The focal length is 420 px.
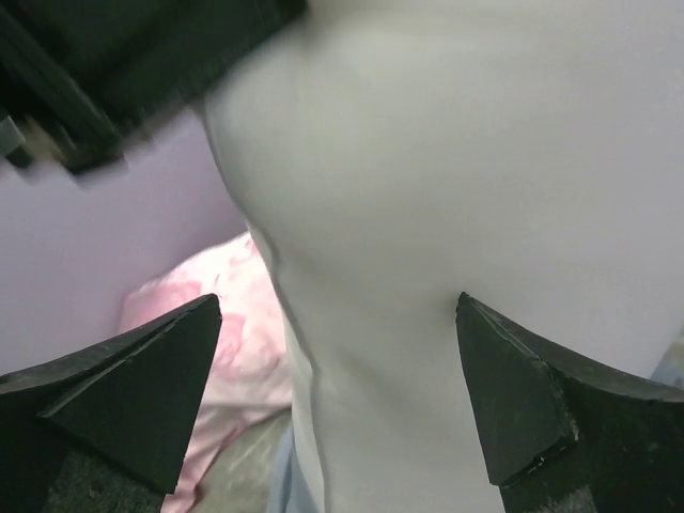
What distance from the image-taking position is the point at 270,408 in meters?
0.634

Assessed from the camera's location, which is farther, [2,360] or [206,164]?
[206,164]

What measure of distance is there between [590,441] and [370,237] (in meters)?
0.106

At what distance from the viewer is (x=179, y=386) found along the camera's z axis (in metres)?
0.115

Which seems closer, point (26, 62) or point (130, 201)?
point (26, 62)

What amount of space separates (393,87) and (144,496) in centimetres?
14.2

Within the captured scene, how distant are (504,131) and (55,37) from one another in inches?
5.88

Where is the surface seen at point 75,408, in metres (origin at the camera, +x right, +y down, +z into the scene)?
(-0.048, 0.027, 0.073)

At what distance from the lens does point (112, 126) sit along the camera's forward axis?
12.8 centimetres

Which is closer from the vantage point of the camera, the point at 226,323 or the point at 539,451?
the point at 539,451

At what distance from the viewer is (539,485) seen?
83 mm

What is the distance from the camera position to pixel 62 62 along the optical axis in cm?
12.2

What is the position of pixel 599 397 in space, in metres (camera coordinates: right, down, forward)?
(0.038, 0.022, 0.064)

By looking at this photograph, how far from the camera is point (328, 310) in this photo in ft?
0.574

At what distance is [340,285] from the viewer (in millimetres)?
169

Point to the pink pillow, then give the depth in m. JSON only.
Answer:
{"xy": [241, 310], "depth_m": 0.640}

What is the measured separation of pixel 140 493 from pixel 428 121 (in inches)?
5.49

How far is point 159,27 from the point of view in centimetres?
13.4
